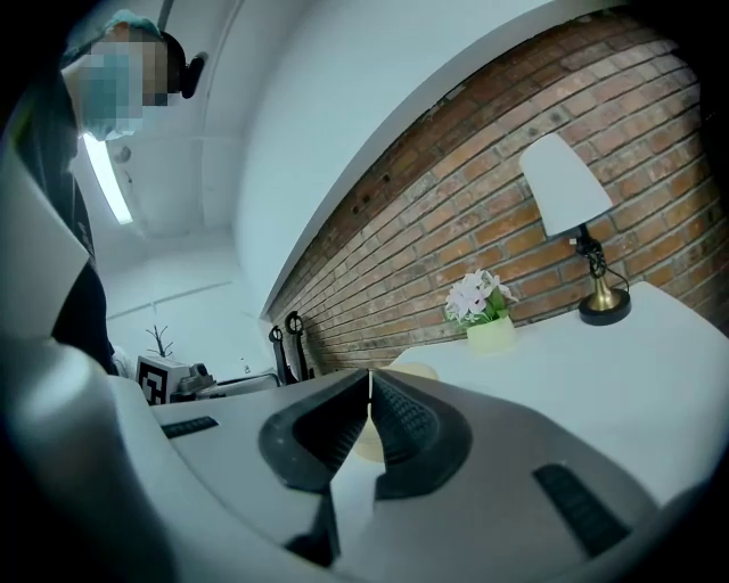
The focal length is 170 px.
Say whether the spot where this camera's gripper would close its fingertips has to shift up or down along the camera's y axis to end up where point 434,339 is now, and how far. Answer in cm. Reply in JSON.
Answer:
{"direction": "down", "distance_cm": 14.3}

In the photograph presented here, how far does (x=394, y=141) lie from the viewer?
501 mm

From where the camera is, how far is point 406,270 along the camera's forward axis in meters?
0.625

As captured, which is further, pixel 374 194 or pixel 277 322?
pixel 277 322

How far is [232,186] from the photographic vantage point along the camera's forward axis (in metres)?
1.804

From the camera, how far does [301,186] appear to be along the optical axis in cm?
70.4

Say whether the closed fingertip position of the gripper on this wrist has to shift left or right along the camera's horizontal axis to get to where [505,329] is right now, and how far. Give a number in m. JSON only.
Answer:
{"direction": "right", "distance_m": 0.344}

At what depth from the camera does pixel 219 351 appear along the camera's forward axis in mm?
1826

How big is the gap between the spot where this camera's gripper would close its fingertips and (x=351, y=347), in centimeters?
96.4

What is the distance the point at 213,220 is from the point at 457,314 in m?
3.411

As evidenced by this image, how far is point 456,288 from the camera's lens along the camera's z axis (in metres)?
0.474

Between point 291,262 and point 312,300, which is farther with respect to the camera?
point 312,300

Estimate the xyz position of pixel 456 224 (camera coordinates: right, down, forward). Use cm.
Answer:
(26.4, -18.8, 46.4)

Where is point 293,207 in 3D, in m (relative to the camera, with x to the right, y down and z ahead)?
(-0.381, -0.412, 0.797)

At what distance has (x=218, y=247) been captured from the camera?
2.209 m

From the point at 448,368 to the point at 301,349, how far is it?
96.9 cm

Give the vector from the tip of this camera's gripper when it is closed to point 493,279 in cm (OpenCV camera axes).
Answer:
(32.3, -7.4, 26.8)

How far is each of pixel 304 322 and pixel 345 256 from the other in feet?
2.809

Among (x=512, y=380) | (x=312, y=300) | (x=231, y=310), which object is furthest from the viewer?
(x=231, y=310)

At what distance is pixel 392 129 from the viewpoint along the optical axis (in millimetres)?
411

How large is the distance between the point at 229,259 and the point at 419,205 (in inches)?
115.79

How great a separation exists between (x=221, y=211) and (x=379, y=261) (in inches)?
114.39

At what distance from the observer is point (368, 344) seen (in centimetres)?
89.1

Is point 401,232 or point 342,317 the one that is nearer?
point 401,232

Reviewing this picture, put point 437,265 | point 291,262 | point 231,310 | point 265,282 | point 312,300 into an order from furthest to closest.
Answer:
point 231,310 → point 265,282 → point 312,300 → point 291,262 → point 437,265

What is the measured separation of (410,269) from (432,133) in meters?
0.464

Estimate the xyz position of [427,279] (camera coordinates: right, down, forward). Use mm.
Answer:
(208, -29, 575)
